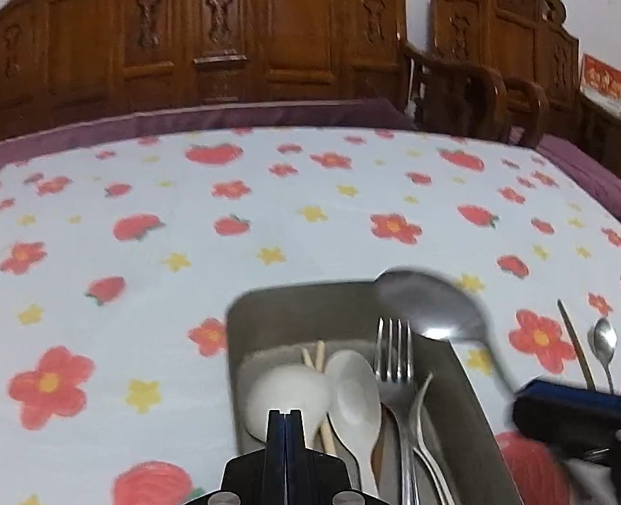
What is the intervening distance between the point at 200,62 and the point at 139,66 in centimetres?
19.2

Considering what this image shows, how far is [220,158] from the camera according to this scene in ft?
1.72

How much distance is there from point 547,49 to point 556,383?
5.455 feet

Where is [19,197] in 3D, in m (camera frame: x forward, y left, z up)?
(0.441, 0.394, 0.095)

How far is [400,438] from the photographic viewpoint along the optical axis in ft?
0.70

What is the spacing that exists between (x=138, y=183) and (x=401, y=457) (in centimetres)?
42.6

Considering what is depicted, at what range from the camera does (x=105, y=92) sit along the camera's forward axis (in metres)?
1.08

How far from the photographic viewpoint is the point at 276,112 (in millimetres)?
1085

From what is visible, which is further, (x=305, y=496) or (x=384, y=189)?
(x=384, y=189)

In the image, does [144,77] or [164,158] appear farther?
[144,77]

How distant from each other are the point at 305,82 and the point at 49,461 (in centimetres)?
122.2

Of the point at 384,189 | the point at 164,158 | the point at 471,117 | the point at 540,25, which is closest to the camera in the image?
the point at 384,189

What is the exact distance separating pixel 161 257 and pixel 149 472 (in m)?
0.20

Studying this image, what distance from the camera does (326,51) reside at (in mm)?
1169

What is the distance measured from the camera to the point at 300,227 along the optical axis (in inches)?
15.50

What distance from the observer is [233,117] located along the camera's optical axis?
1039 mm

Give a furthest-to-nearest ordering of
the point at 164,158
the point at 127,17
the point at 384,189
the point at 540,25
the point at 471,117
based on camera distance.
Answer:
the point at 540,25 → the point at 127,17 → the point at 471,117 → the point at 164,158 → the point at 384,189

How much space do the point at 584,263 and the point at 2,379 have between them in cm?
59.6

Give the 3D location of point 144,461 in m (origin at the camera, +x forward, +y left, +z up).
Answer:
(0.189, 0.094, -0.115)

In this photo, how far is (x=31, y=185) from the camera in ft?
1.54

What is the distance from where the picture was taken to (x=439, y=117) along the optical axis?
3.253 feet

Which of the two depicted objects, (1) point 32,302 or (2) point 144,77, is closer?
(1) point 32,302

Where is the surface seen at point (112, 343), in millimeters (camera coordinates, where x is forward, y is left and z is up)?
(257, 143, -61)
